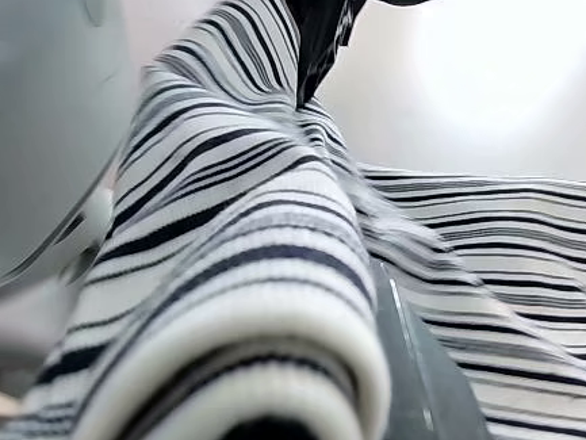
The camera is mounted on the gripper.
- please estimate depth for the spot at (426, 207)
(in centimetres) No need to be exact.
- ~25 centimetres
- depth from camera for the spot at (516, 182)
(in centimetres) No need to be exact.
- ~27 centimetres
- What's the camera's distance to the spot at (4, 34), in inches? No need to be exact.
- ~6 inches
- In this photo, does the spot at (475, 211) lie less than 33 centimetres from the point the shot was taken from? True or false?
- true
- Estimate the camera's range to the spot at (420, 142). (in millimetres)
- ~310 millimetres
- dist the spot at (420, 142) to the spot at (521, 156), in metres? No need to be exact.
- ~0.07 metres
